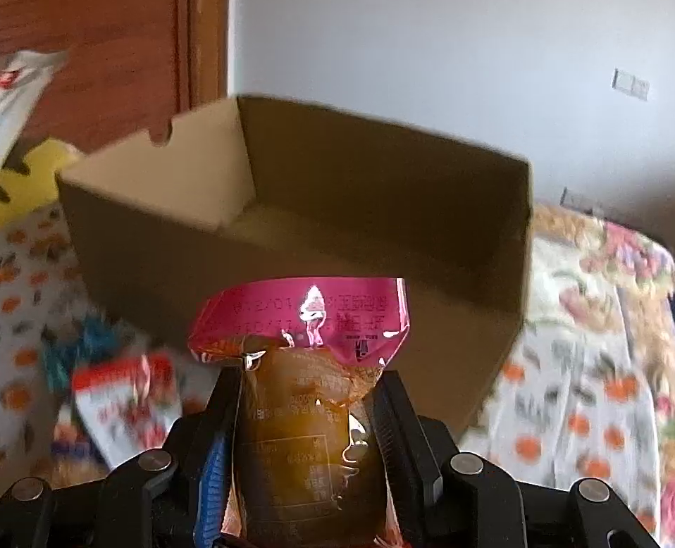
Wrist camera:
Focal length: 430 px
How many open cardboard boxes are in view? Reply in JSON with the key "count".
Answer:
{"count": 1}
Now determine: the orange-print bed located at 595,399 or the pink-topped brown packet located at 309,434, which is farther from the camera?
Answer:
the orange-print bed
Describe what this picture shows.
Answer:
A black gripper holds a brown packet with a pink top in front of an open, empty-looking cardboard box on a fruit-print cloth, with other small packets lying to the left.
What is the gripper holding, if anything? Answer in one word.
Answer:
Packet
